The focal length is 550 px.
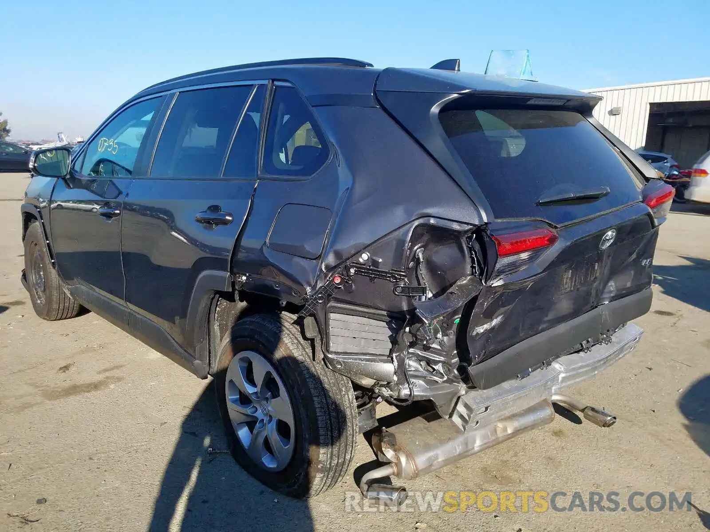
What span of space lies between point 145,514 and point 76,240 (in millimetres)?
2349

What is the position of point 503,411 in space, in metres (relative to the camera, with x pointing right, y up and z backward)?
(0.70, -0.69, -2.60)

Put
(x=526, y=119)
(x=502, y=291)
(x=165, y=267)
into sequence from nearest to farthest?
(x=502, y=291) < (x=526, y=119) < (x=165, y=267)

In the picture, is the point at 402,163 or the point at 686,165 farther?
the point at 686,165

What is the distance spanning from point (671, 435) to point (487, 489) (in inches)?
52.9

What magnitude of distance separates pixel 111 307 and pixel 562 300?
302cm

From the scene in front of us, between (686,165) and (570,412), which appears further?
(686,165)

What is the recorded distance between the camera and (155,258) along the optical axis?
325 centimetres

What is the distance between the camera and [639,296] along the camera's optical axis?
2975 mm

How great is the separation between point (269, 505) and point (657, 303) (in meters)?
4.89

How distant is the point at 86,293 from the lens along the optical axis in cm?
425

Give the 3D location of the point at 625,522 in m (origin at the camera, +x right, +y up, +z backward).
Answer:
(1.29, -1.22, -2.62)

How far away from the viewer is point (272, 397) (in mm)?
2738

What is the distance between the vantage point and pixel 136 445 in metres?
3.19

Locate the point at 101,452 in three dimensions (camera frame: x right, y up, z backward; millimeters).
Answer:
(-1437, -1062, -3121)

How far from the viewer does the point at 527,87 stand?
273cm

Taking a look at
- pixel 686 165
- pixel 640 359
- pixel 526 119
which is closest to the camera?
pixel 526 119

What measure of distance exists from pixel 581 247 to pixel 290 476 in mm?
1737

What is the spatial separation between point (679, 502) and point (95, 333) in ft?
14.9

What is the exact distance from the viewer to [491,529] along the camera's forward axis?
2.56 meters

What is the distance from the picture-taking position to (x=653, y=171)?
3086 mm

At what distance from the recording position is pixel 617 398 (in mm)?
3816

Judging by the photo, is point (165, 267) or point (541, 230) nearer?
point (541, 230)
